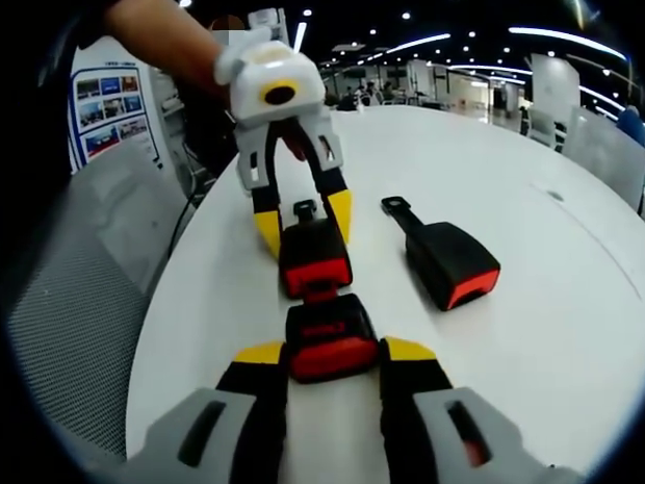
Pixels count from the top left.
Of point 367,83 and point 354,352, the camera is farther from point 367,83.
From the lens, point 495,225 is about 18.3 cm away.
Point 367,83 and point 442,298 are 693.2 cm apart.
The depth of point 311,200 is 26.6 cm.
Depth comparison of point 442,298 and point 267,284: the farther is point 267,284.
The scene depth at point 284,176 is 37.5 cm.
The distance of point 311,200 from point 354,352 is about 19.9 cm.
